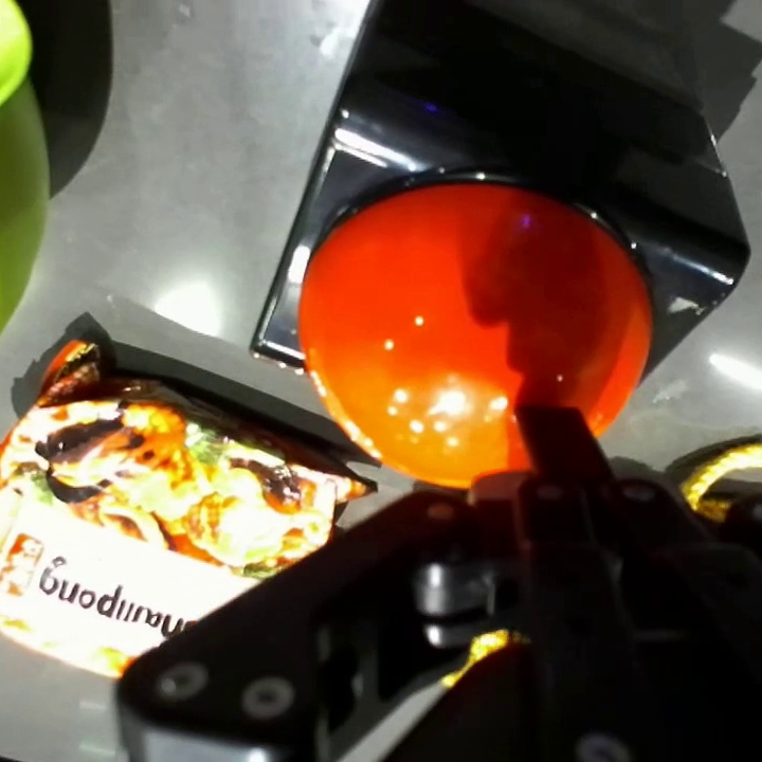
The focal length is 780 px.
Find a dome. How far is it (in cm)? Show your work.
Position in the image: (412, 316)
Edge pixels: (321, 398), (625, 251)
Span in pixels = sqrt((625 - 321)^2 + (398 - 251)^2) = 338 px
Real span: about 8.2 cm
Distance = focal length * real span / span in pixels = 780 * 8.2 / 338 = 18.9 cm
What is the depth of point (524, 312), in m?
0.17
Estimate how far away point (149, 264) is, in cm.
30.6
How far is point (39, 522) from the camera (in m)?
0.33
